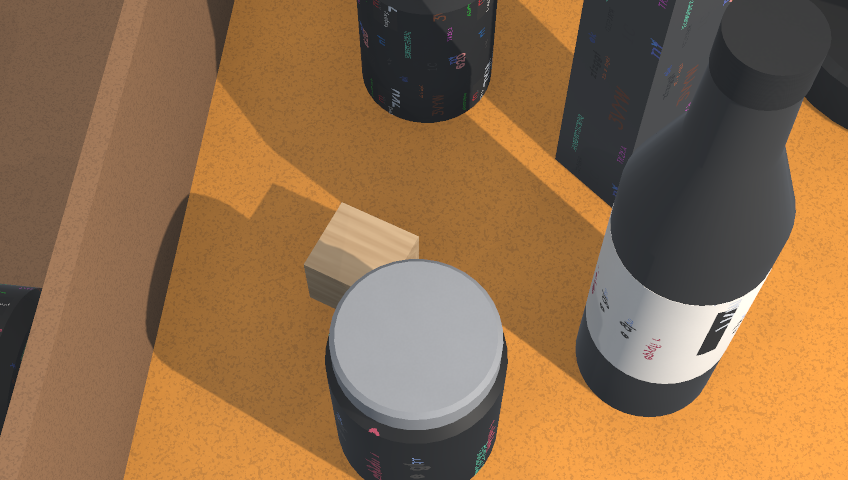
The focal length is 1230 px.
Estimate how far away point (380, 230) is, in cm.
53.4
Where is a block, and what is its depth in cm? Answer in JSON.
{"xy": [354, 252], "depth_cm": 52.9}
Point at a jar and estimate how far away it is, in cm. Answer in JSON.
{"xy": [416, 372], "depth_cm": 43.5}
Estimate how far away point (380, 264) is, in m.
0.526
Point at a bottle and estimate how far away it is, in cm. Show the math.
Pixel: (701, 215)
Edge pixels: (621, 179), (792, 228)
Span in pixels = √((792 − 621)² + (228 − 179)²) = 178 px
Actual span ≈ 5.9 cm
Depth = focal length × actual span / span in pixels = 1230 × 5.9 / 178 = 40.8 cm
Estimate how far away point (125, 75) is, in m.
0.466
